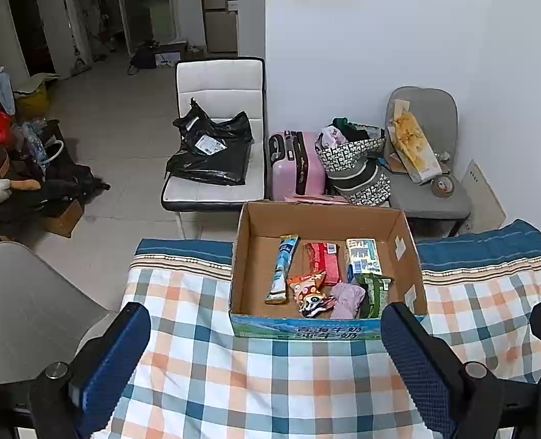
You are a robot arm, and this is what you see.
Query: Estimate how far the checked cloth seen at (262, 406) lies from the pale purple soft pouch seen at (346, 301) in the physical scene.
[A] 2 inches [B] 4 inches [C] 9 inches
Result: [C]
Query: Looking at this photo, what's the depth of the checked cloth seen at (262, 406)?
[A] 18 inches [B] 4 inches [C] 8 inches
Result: [A]
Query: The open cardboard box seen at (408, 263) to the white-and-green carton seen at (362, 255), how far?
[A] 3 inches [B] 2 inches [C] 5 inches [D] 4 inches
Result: [D]
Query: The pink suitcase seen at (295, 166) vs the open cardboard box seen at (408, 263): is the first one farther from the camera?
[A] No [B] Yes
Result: [B]
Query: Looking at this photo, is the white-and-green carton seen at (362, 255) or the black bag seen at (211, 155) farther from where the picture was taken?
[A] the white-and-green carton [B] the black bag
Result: [B]
